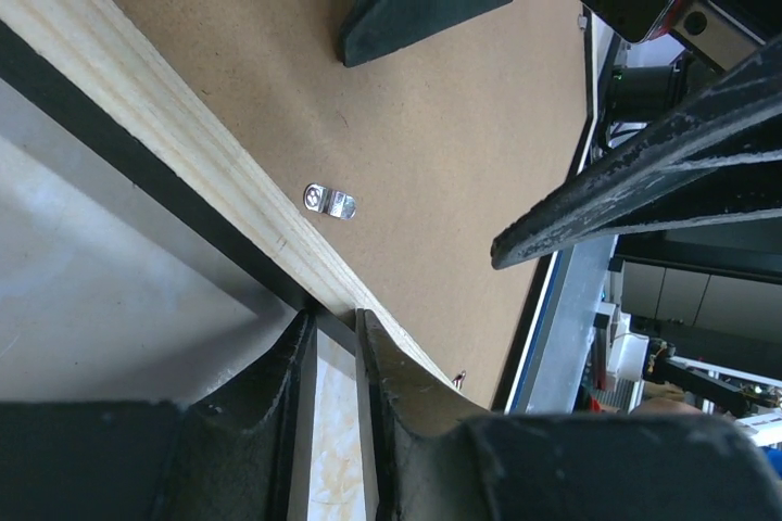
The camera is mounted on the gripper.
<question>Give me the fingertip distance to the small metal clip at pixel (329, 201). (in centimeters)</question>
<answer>3.8 cm</answer>
